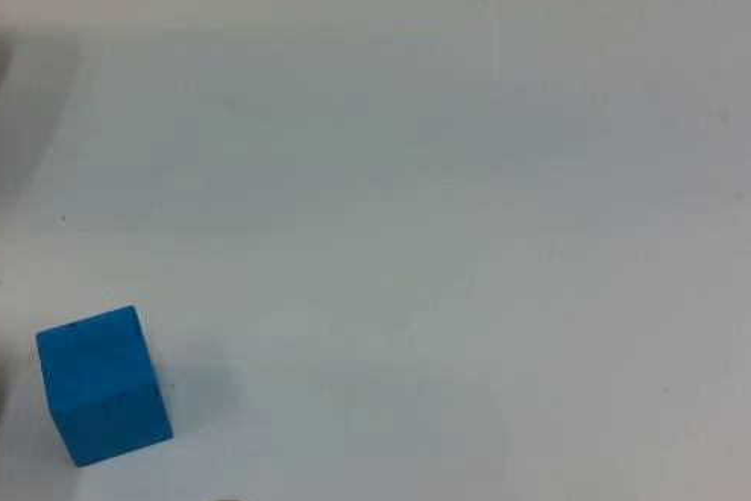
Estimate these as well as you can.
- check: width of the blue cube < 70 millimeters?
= yes
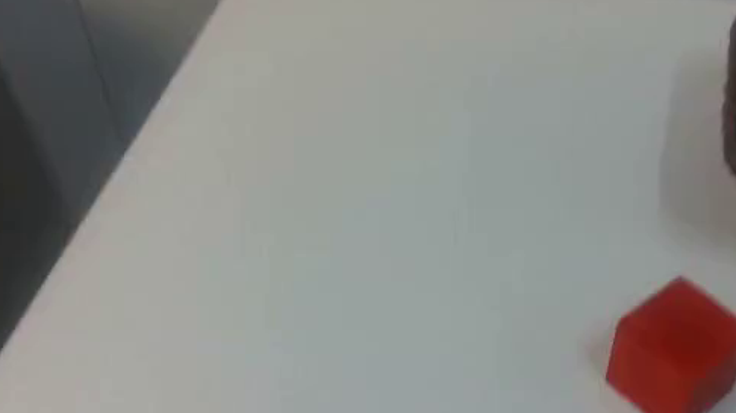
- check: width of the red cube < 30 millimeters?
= no
